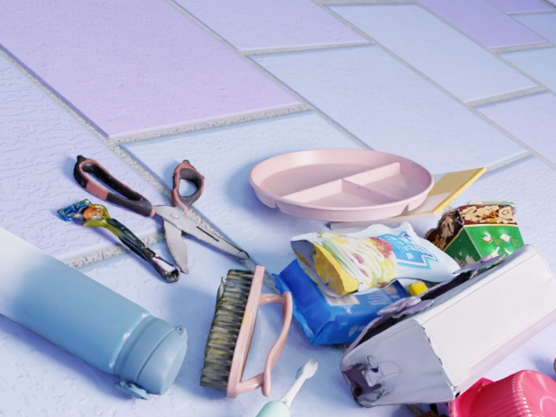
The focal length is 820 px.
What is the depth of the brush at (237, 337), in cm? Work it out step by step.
Edges: (262, 265), (232, 397)
Real span across the line of sight ~ 12.5 cm
Span in the image = sqrt((262 - 232)**2 + (397 - 265)**2) = 135 px
Depth = focal length * real span / span in the image = 820 * 12.5 / 135 = 75.9 cm
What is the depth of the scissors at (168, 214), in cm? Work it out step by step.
Edges: (77, 157), (253, 262)
Real span across the line of sight ~ 22.6 cm
Span in the image = sqrt((253 - 77)**2 + (262 - 157)**2) = 205 px
Depth = focal length * real span / span in the image = 820 * 22.6 / 205 = 90.4 cm
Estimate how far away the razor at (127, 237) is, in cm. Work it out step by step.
Edges: (62, 207), (179, 277)
Real span across the line of sight ~ 13.7 cm
Span in the image = sqrt((179 - 62)**2 + (277 - 207)**2) = 136 px
Depth = focal length * real span / span in the image = 820 * 13.7 / 136 = 82.6 cm
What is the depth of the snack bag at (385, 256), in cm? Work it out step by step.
Edges: (302, 268), (442, 251)
Real span across the line of sight ~ 15.2 cm
Span in the image = sqrt((442 - 302)**2 + (268 - 251)**2) = 141 px
Depth = focal length * real span / span in the image = 820 * 15.2 / 141 = 88.4 cm
